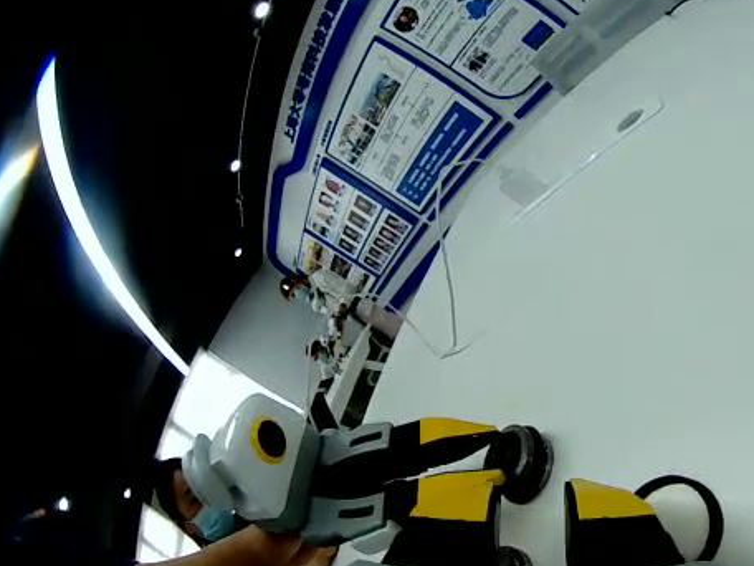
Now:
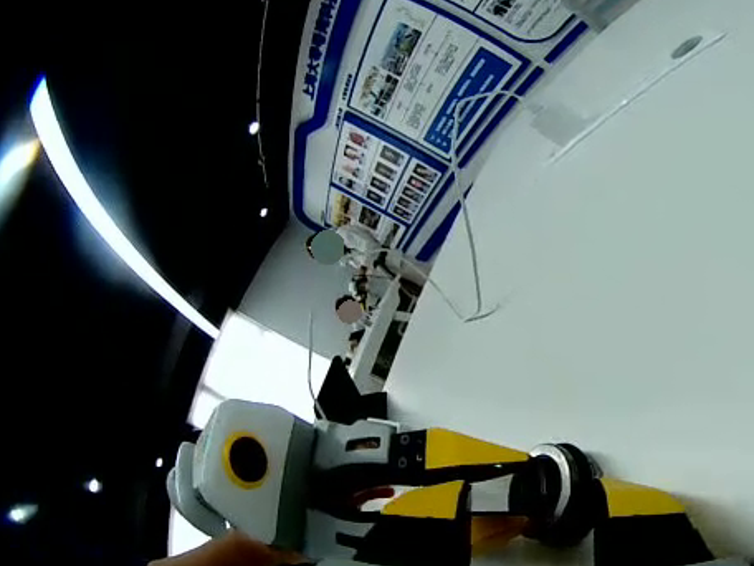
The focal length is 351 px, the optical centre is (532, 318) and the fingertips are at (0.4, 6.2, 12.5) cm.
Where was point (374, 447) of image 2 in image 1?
[376, 439]
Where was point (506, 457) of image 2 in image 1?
[481, 430]
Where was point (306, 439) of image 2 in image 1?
[315, 439]
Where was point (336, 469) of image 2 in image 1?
[341, 461]
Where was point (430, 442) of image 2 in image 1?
[423, 427]
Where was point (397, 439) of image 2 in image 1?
[396, 430]
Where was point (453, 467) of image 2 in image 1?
[442, 439]
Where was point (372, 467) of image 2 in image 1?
[375, 453]
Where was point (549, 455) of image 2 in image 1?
[515, 433]
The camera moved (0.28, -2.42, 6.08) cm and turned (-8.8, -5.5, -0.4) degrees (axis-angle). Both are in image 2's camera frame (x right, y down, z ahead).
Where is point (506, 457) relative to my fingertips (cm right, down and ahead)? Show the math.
Same point in image 1: (481, 430)
Lens distortion: small
With the camera's turn undone = (481, 430) rotated by (8.8, 5.5, 0.4) degrees = (516, 372)
Parallax in y = 372 - 457 = -85 px
Pixels from centre = 372 - 318 = 54 px
Depth = (focal length · move down - pixels from centre · move ahead) / parallax = (351 · (-2.42) - 54 · 6.08) / (-85) = (-849.42 - 328.32) / (-85) = -1177.74 / (-85) = 13.9 cm
Right of the camera ≈ -1.1 cm
Down from the camera ≈ 5.8 cm
Offset = (right, down, depth) - fingertips = (-1.1, 5.8, 13.9) - (0.4, 6.2, 12.5) = (-1.5, -0.4, 1.4) cm
If I closed now, would that point be between the fingertips? maybe
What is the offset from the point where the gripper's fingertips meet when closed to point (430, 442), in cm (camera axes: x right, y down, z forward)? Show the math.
Same point in image 1: (423, 427)
Lens distortion: small
With the camera's turn undone = (423, 427) rotated by (8.8, 5.5, 0.4) degrees = (462, 368)
Parallax in y = 368 - 442 = -74 px
Pixels from centre = 368 - 318 = 50 px
Depth = (focal length · move down - pixels from centre · move ahead) / parallax = (351 · (-2.42) - 50 · 6.08) / (-74) = (-849.42 - 304) / (-74) = -1153.42 / (-74) = 15.6 cm
Right of the camera ≈ -4.8 cm
Down from the camera ≈ 5.9 cm
Offset = (right, down, depth) - fingertips = (-4.8, 5.9, 15.6) - (0.4, 6.2, 12.5) = (-5.2, -0.3, 3.1) cm
If I closed now, would that point be between the fingertips? no
